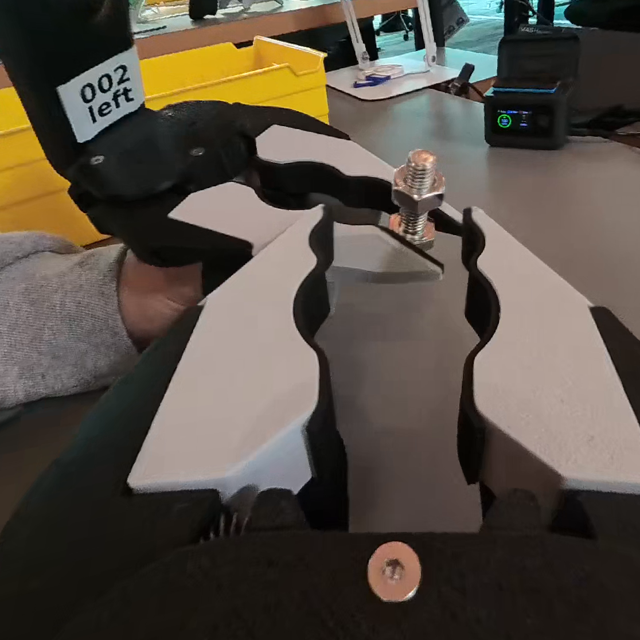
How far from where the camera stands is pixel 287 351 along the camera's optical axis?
0.087 metres

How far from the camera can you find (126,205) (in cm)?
19.1

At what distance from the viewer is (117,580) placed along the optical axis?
0.063 meters

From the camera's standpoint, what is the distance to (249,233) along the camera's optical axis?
16.6 cm

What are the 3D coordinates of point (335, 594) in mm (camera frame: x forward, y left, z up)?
(54, -3, -28)

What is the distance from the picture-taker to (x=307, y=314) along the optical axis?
103 millimetres

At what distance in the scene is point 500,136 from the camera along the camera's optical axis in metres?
0.390

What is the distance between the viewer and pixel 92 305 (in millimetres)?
250

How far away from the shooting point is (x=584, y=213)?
29.3cm

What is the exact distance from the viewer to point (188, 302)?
236 millimetres

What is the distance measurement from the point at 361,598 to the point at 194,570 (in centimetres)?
1.8

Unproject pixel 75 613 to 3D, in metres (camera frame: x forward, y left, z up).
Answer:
(0.061, 0.025, -0.031)

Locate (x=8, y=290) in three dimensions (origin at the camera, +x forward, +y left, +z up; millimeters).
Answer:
(254, 147, 19)
